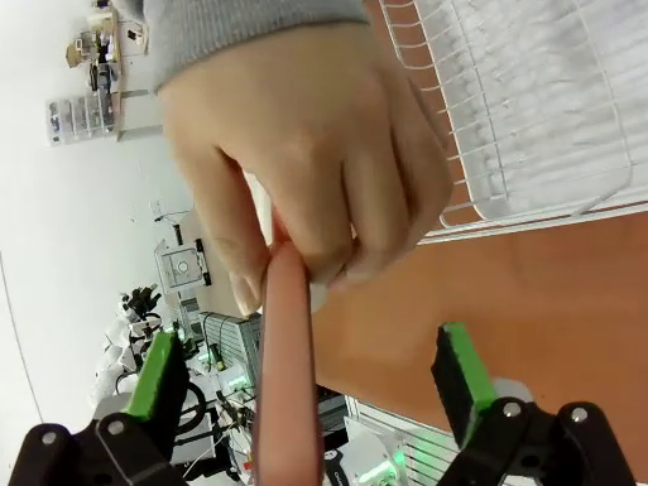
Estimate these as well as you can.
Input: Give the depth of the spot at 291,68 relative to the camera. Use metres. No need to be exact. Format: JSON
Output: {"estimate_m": 0.15}
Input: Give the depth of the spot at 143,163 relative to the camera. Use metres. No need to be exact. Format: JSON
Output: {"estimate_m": 5.55}
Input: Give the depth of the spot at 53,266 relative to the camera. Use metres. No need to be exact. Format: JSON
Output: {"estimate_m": 4.90}
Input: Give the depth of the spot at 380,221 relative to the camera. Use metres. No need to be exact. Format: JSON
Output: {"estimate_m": 0.17}
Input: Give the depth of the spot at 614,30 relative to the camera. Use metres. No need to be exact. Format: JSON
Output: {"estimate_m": 0.28}
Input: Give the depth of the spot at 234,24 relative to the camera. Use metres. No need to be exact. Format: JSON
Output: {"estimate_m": 0.14}
